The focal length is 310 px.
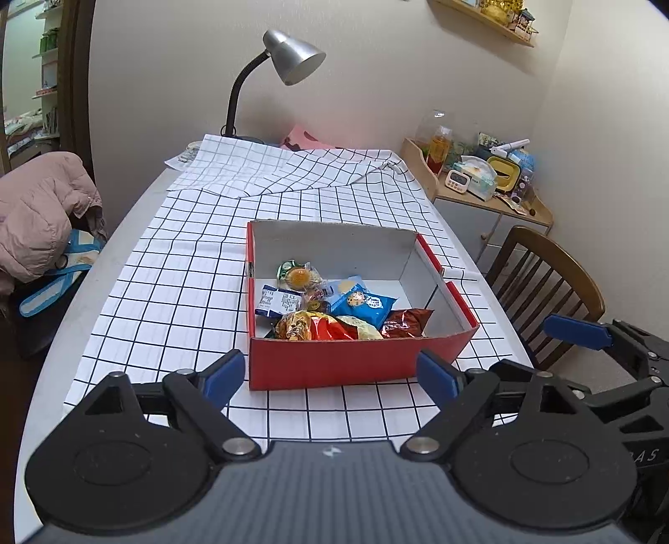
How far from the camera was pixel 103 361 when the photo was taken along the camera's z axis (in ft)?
1.052

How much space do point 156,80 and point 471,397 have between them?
1.239 meters

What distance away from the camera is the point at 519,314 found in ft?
3.371

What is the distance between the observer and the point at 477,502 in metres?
0.040

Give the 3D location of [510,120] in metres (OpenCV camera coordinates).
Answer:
(0.767, -0.679, 1.059)

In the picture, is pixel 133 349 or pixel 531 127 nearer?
pixel 133 349

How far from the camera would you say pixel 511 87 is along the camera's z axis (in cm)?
96.0

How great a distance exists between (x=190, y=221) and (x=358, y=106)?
0.765 m

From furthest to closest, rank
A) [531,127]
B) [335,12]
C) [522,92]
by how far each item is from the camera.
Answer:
[531,127]
[522,92]
[335,12]

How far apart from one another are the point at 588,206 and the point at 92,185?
1.789 metres

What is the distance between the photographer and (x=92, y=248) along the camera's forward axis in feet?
2.724

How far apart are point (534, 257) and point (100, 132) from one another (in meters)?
1.723

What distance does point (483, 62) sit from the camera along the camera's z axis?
896 millimetres

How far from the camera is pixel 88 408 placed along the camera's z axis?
0.064 metres

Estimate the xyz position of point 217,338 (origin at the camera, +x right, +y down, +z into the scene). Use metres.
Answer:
(-0.154, 0.081, 0.401)

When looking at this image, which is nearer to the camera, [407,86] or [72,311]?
[72,311]

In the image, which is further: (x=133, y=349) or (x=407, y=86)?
(x=407, y=86)

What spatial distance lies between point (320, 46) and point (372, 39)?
18.4 centimetres

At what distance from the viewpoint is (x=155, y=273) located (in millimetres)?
460

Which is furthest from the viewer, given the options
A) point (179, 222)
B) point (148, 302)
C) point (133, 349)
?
point (179, 222)

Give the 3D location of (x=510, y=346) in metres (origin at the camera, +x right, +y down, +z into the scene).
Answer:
(0.330, 0.124, 0.501)

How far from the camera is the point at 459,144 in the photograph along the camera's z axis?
1.058m

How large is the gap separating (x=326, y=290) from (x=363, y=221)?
0.285 m
